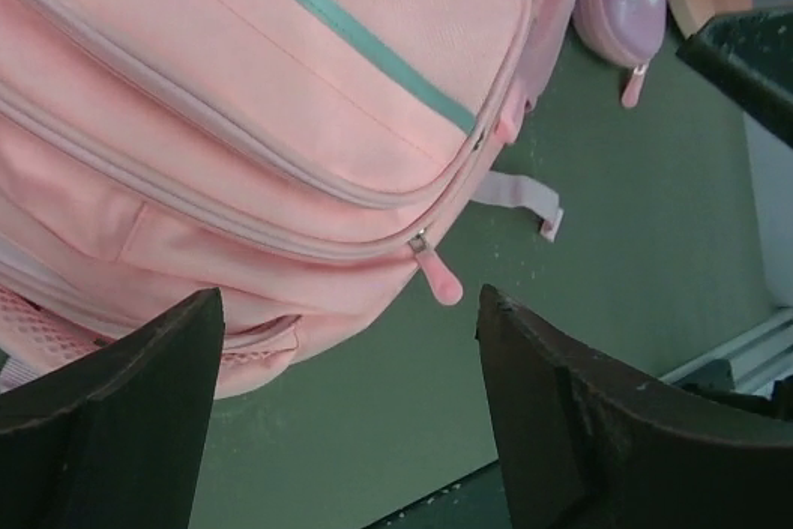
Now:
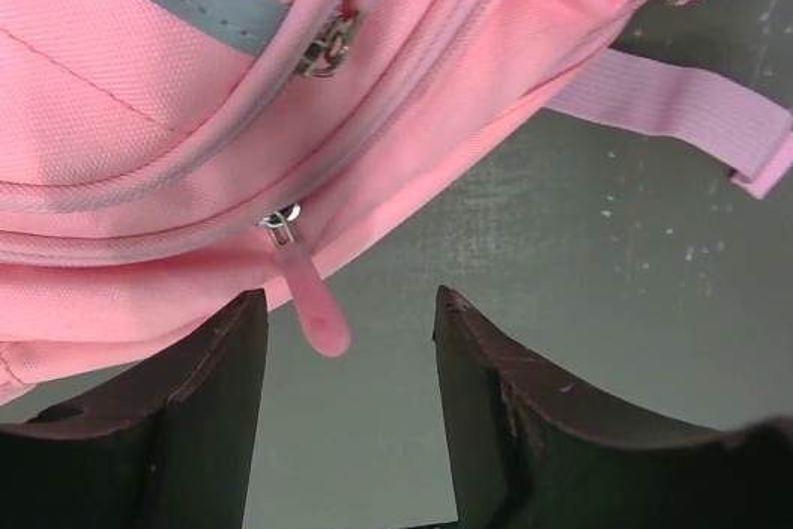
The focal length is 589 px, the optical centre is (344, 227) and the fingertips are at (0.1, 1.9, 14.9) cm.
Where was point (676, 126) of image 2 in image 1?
[523, 200]
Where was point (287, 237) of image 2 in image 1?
[424, 245]
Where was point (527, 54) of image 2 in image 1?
[489, 158]
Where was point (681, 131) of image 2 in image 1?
[525, 202]
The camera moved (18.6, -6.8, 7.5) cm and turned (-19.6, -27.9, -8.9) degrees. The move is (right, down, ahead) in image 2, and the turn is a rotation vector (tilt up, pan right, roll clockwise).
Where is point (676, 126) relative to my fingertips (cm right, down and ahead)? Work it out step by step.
In image 1: (523, 200)
Lens distortion: small
Without the rotation = (523, 200) rotated by (19.6, 27.9, 8.9) degrees = (993, 4)
Parallax in x = 993 − 676 = 317 px
Pixels from centre = 993 − 344 = 649 px
Depth = (focal length × move right − pixels from centre × move ahead) / parallax = (589 × 18.6 − 649 × 7.5) / 317 = (10955.4 − 4867.5) / 317 = 6087.9 / 317 = 19.2 cm
Right of the camera = (x − centre x) × depth / focal length = (676 − 344) × 19.2 / 589 = 10.8 cm
Down from the camera = (y − centre y) × depth / focal length = (126 − 227) × 19.2 / 589 = -3.3 cm
Offset = (right, down, depth) − fingertips = (10.8, -3.3, 19.2) − (0.1, 1.9, 14.9) = (10.7, -5.2, 4.3) cm
Between the fingers? no
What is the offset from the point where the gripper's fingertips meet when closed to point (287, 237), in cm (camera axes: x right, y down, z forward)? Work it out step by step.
In image 1: (424, 245)
Lens distortion: small
Without the rotation = (424, 245) rotated by (19.6, 27.9, 8.9) degrees = (796, 57)
Parallax in x = 796 − 287 = 509 px
Pixels from centre = 796 − 344 = 452 px
Depth = (focal length × move right − pixels from centre × move ahead) / parallax = (589 × 18.6 − 452 × 7.5) / 509 = (10955.4 − 3390) / 509 = 7565.4 / 509 = 14.9 cm
Right of the camera = (x − centre x) × depth / focal length = (287 − 344) × 14.9 / 589 = -1.4 cm
Down from the camera = (y − centre y) × depth / focal length = (237 − 227) × 14.9 / 589 = 0.3 cm
Offset = (right, down, depth) − fingertips = (-1.4, 0.3, 14.9) − (0.1, 1.9, 14.9) = (-1.5, -1.6, 0.0) cm
Between the fingers? maybe
